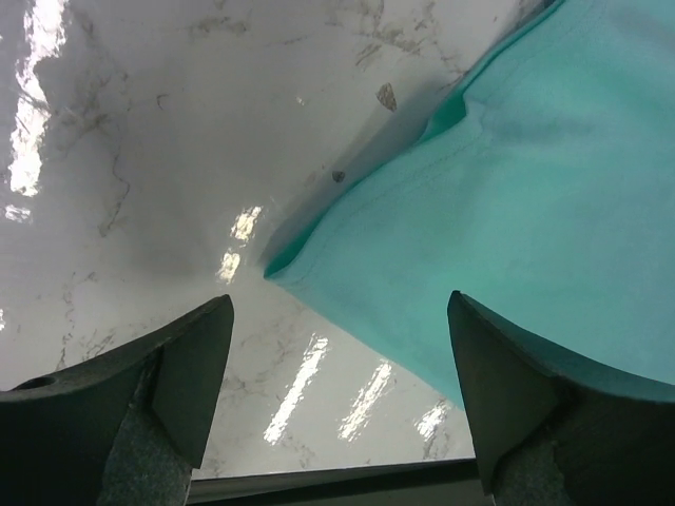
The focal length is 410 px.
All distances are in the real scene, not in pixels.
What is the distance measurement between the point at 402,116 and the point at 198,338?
0.106m

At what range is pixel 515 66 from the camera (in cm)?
16.2

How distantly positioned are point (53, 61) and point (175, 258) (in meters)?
0.069

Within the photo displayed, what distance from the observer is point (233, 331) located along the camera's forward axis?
0.178 m

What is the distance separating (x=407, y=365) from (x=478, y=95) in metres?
0.149

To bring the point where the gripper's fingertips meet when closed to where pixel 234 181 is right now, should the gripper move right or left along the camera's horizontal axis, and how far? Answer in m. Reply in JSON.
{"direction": "left", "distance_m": 0.036}

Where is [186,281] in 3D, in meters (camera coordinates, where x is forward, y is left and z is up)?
(0.157, 0.060, -0.010)

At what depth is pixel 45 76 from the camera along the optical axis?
0.358 feet

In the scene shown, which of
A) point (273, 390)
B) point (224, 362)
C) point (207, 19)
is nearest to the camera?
point (207, 19)

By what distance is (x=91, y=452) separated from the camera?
6.7cm

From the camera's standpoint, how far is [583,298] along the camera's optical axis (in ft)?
0.902

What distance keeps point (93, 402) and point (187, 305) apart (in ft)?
0.319

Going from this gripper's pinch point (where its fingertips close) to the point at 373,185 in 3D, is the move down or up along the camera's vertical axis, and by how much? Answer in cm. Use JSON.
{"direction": "up", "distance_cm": 4.6}

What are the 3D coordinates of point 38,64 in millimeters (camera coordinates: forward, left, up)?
(107, 80, 50)

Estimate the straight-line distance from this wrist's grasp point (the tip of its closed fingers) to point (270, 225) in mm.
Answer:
41

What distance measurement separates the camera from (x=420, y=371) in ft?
0.809

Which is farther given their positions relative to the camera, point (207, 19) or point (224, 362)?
point (224, 362)

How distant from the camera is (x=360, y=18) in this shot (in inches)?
5.18

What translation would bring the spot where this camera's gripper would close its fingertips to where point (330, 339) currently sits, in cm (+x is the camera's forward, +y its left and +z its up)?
(5.4, 0.5, -2.3)

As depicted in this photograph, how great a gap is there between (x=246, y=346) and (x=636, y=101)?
21.8 centimetres

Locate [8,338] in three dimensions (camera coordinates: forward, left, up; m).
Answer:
(0.142, 0.116, -0.029)

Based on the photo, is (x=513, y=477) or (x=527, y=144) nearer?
(x=513, y=477)

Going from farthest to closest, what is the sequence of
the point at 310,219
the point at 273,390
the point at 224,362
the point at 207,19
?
1. the point at 273,390
2. the point at 310,219
3. the point at 224,362
4. the point at 207,19

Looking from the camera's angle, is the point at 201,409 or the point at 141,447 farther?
the point at 201,409

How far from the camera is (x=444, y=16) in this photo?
141mm

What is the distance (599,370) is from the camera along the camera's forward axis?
0.274 ft

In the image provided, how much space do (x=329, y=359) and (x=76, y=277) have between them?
0.391 ft
